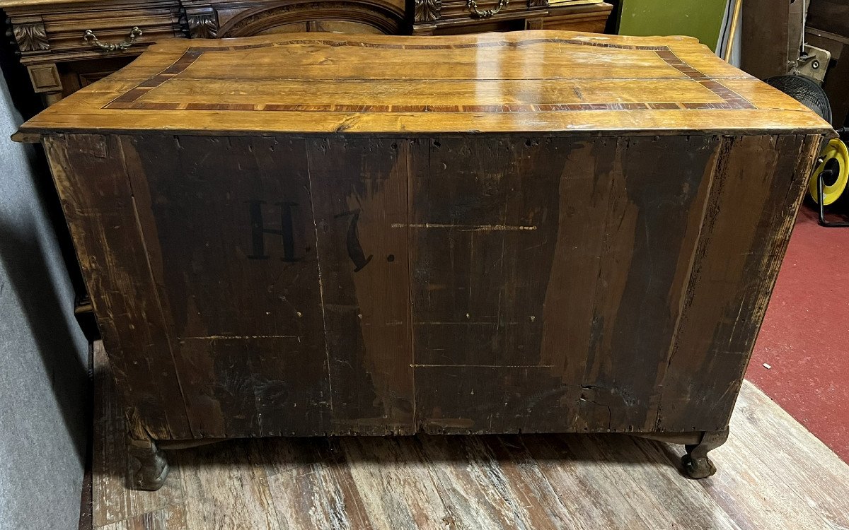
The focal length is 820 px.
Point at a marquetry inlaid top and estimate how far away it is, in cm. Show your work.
Location: (425, 90)
Opposite edges: (27, 126), (811, 114)
Span in pixels = sqrt((811 - 27)^2 + (126 - 114)^2) = 784 px
Actual span: about 128.3 cm
Depth = focal length * actual span / span in pixels = 820 * 128.3 / 784 = 134.2 cm
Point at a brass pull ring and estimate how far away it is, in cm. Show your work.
Location: (115, 46)
Opposite edges: (83, 39), (141, 35)
Span in pixels = sqrt((141 - 83)^2 + (39 - 35)^2) = 58 px
Actual span: about 11.6 cm
Depth = focal length * actual span / span in pixels = 820 * 11.6 / 58 = 164.0 cm
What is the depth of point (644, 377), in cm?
138.4
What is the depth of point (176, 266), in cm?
125.8
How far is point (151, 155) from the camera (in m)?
1.176
